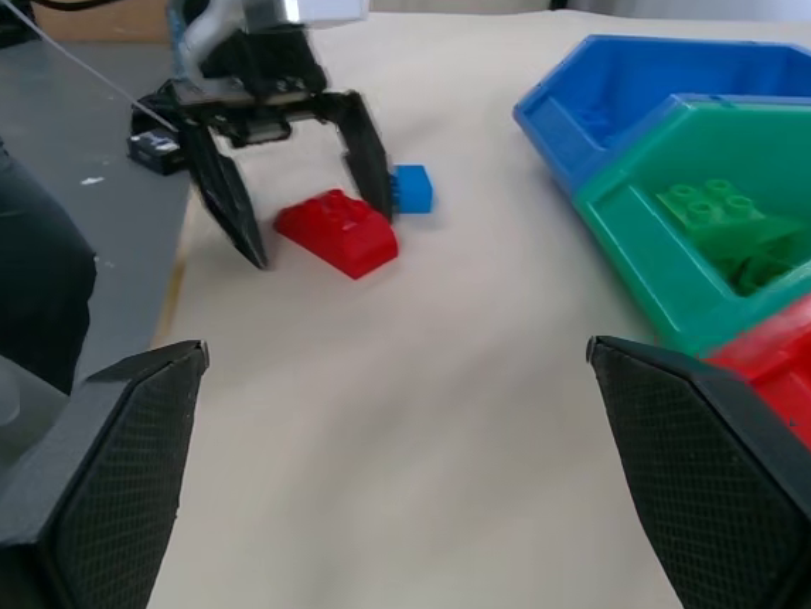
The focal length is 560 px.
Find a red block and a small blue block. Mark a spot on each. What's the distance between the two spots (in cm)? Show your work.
Red block: at (336, 227), depth ≈ 26.2 cm
Small blue block: at (412, 179), depth ≈ 31.1 cm
Difference in the image plane ≈ 5.2 cm
Depth difference = 31.1 - 26.2 = 4.9 cm
Distance = √(difference in the image plane² + depth difference²) = √(5.2² + 4.9²) = 7.1 cm
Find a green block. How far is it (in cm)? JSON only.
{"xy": [711, 214], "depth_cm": 22.4}
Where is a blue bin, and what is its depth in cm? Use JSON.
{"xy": [610, 92], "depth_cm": 35.7}
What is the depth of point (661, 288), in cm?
22.0
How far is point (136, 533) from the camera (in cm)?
6.9
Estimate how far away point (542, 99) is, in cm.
35.2
